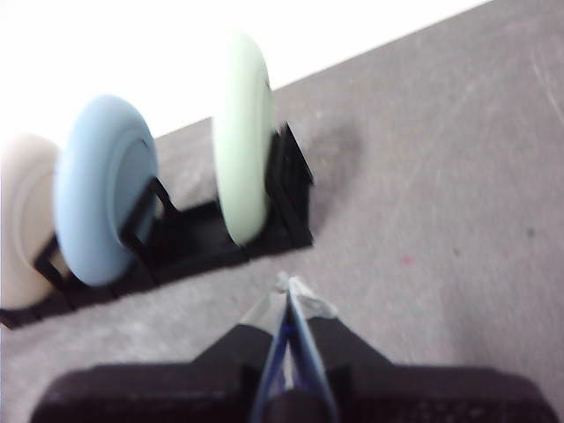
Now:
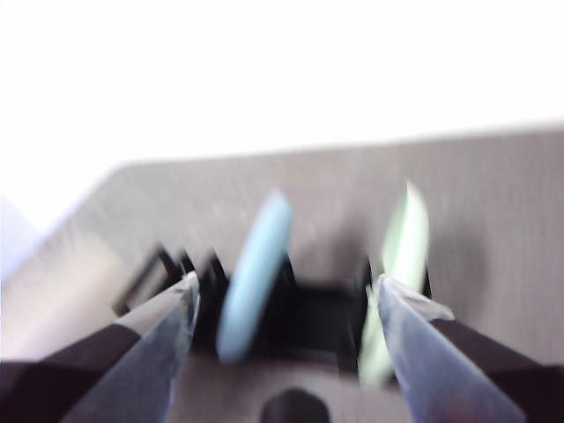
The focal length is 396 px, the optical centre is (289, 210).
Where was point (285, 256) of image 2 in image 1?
[151, 174]
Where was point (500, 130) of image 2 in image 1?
[357, 51]
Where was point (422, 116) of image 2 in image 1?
[287, 59]
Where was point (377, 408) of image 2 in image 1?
[267, 276]
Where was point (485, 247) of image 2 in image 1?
[355, 126]
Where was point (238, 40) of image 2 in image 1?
[87, 20]
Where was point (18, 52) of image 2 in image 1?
out of view
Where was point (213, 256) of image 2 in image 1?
hidden
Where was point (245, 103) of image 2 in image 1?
[114, 89]
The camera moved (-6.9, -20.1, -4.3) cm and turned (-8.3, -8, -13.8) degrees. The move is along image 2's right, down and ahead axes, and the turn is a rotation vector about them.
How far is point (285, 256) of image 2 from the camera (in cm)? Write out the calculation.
Same point in image 1: (151, 174)
Lens distortion: small
With the camera's turn undone = (151, 174) rotated by (8.3, 8, 13.8) degrees = (226, 92)
Disparity in y = 92 − 256 = -164 px
Pixels from centre = 92 − 210 = -118 px
Depth = (focal length × move down − pixels from centre × move ahead) ÷ disparity = (396 × (-20.1) − (-118) × (-4.3)) ÷ (-164) = (-7959.6 − 507.4) ÷ (-164) = -8467 ÷ (-164) = 51.6 cm
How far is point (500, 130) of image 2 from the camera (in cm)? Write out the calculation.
Same point in image 1: (357, 51)
Lens distortion: small
With the camera's turn undone = (357, 51) rotated by (8.3, 8, 13.8) degrees = (471, 2)
Disparity in y = 2 − 130 = -128 px
Pixels from centre = 2 − 210 = -208 px
Depth = (focal length × move down − pixels from centre × move ahead) ÷ disparity = (396 × (-20.1) − (-208) × (-4.3)) ÷ (-128) = (-7959.6 − 894.4) ÷ (-128) = -8854 ÷ (-128) = 69.2 cm
